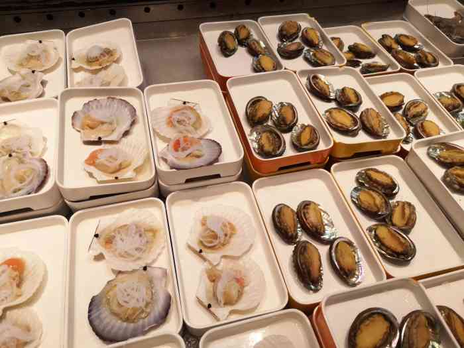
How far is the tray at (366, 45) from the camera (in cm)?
90.9
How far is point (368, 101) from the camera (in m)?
0.704
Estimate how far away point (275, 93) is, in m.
0.662
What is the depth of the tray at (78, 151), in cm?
61.3
